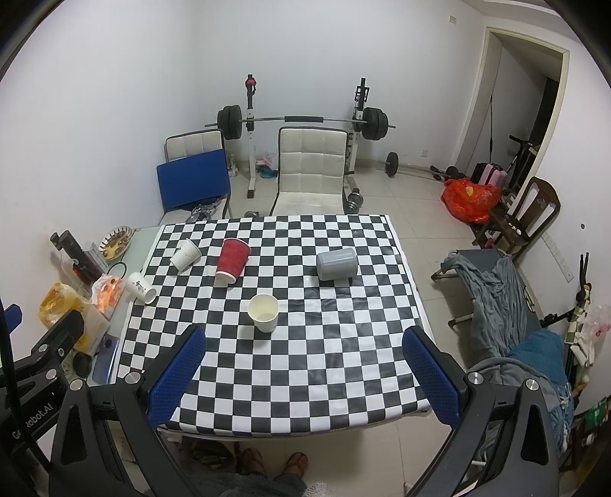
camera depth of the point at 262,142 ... 219.9 centimeters
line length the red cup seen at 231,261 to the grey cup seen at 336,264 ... 29.5 centimeters
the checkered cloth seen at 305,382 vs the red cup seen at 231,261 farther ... the red cup
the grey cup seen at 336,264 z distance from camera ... 64.6 centimeters
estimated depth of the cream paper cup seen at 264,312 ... 54.2 centimeters
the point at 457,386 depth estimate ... 6.4 centimeters
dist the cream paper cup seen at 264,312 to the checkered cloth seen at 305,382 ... 19.8 centimeters
